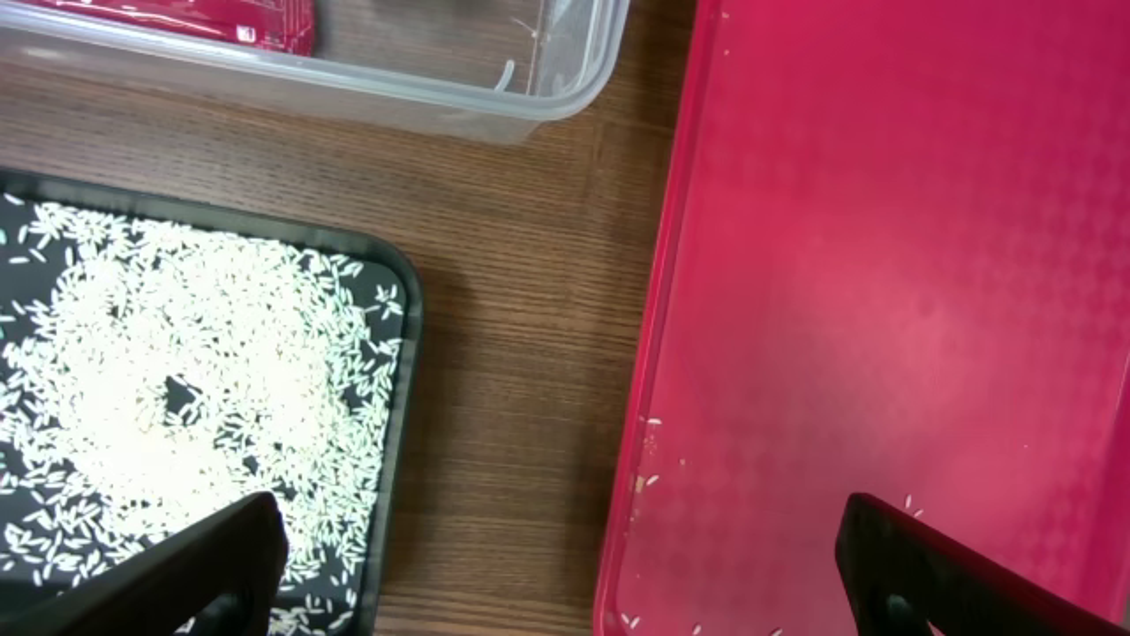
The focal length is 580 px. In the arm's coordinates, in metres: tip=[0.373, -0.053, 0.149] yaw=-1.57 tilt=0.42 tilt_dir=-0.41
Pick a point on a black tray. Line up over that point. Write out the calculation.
Black tray: pixel (29, 186)
Spot straight below the gripper: (499, 370)
Offset right in the image ≈ -0.174 m
Offset up in the image ≈ 0.073 m
Image right, in the arm's axes = (cos(yaw), sin(yaw)) = (cos(-1.57), sin(-1.57)) = (0.001, -1.000)
Image up, in the arm's axes = (-sin(yaw), cos(yaw)) = (1.000, 0.001)
Move = offset right × image right + offset up × image up = -0.174 × (0.001, -1.000) + 0.073 × (1.000, 0.001) = (0.073, 0.174) m
New position = tip + move = (0.373, -0.053) + (0.073, 0.174) = (0.446, 0.121) m
Length of the move = √(0.073² + 0.174²) = 0.189 m
Already lined up (within 0.02 m)? 0.189 ≥ 0.02, so no
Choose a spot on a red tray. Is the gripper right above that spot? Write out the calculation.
Red tray: pixel (885, 341)
Spot straight below the gripper: (499, 370)
Offset right in the image ≈ 0.192 m
Offset up in the image ≈ 0.011 m
Image right, in the arm's axes = (cos(yaw), sin(yaw)) = (cos(-1.57), sin(-1.57)) = (0.001, -1.000)
Image up, in the arm's axes = (-sin(yaw), cos(yaw)) = (1.000, 0.001)
Move = offset right × image right + offset up × image up = 0.192 × (0.001, -1.000) + 0.011 × (1.000, 0.001) = (0.011, -0.192) m
New position = tip + move = (0.373, -0.053) + (0.011, -0.192) = (0.384, -0.245) m
Length of the move = √(0.011² + (-0.192)²) = 0.192 m
Lined up (within 0.02 m)? 0.192 ≥ 0.02, so no
